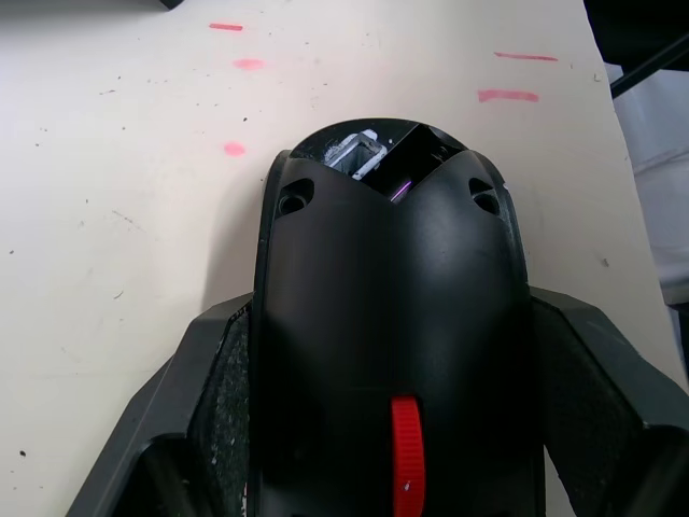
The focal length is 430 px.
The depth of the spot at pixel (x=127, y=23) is 155 millimetres.
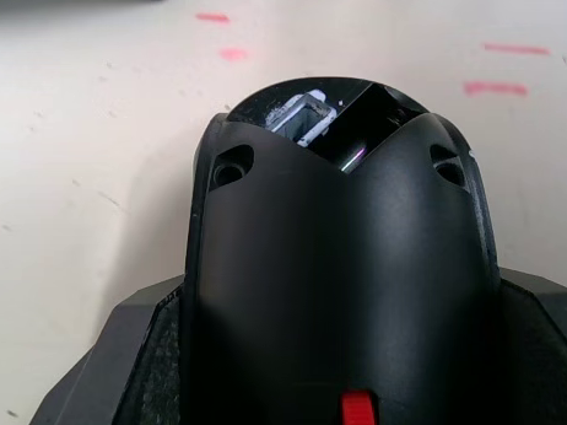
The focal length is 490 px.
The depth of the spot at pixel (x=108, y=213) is 135 millimetres.
